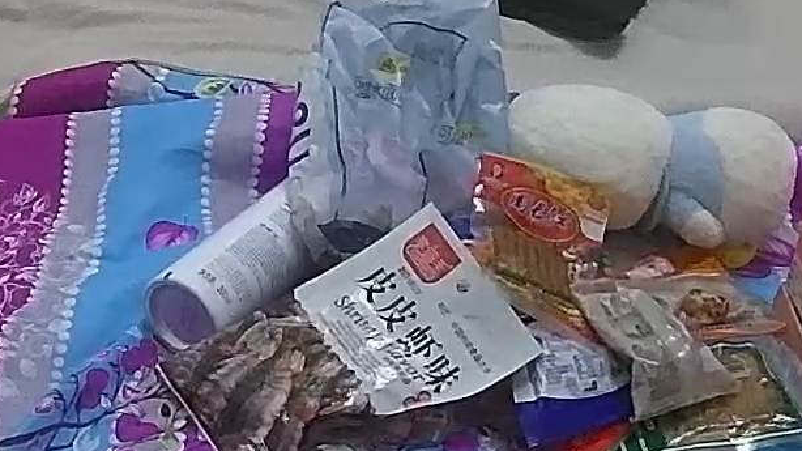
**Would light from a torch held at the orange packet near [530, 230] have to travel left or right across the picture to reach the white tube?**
Left

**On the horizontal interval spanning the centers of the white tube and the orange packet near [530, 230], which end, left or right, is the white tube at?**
Left

